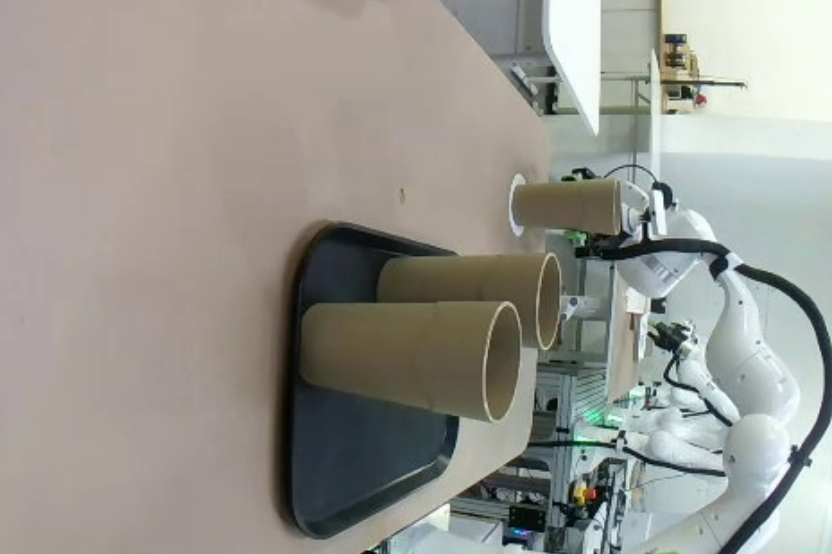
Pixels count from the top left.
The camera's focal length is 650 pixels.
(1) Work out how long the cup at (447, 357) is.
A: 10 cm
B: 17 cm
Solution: B
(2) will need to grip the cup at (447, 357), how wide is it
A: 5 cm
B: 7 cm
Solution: B
